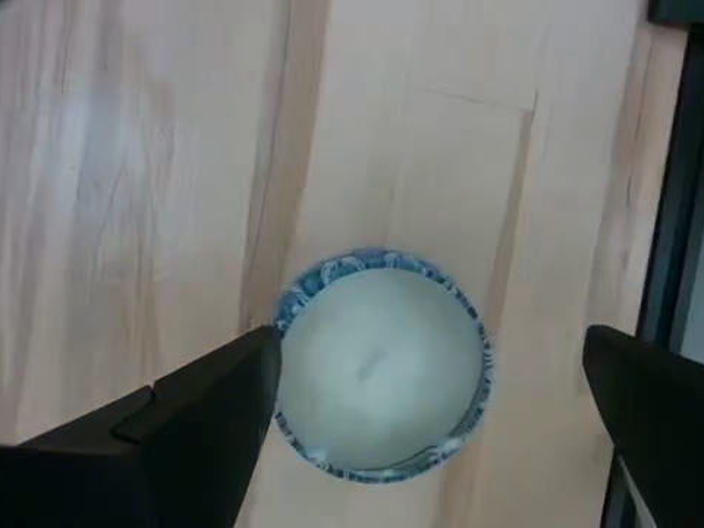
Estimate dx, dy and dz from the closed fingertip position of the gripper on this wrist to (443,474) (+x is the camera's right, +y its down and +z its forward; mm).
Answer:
(13, 55, 58)

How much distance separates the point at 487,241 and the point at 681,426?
3.62 inches

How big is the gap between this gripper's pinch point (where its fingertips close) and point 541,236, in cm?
7.4

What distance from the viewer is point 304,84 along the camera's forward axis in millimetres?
150

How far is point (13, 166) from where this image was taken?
0.14m

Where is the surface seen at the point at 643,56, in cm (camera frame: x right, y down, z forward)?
(9.6, -6.9, 14.8)

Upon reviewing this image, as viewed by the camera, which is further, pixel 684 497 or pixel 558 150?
pixel 558 150

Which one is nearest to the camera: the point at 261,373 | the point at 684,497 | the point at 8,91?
the point at 684,497

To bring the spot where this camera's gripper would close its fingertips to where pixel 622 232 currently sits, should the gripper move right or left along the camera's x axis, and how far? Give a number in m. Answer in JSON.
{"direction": "right", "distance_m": 0.075}

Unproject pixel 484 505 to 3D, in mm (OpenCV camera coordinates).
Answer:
(48, 88, 168)

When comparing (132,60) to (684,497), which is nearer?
(684,497)

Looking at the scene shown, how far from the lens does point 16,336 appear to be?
149mm

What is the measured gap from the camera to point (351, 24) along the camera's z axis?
14.8 centimetres

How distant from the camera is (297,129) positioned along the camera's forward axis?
15.1 centimetres

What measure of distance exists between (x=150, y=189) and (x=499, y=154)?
11.1cm

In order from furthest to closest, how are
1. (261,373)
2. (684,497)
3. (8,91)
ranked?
(8,91), (261,373), (684,497)

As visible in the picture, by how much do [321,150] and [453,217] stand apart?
0.157 feet

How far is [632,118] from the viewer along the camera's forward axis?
152 millimetres

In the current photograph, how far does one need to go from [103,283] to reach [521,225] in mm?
134

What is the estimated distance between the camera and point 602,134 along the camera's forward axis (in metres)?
0.15

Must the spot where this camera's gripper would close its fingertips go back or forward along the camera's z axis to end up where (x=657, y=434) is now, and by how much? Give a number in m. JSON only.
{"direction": "back", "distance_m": 0.030}

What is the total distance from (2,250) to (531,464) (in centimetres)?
18.5

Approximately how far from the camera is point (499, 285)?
0.16m

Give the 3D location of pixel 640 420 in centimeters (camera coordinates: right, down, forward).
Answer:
(5.3, 2.9, 8.2)

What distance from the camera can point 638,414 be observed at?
0.08 metres

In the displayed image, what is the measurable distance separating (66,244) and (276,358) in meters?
0.09

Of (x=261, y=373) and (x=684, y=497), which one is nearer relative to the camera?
(x=684, y=497)
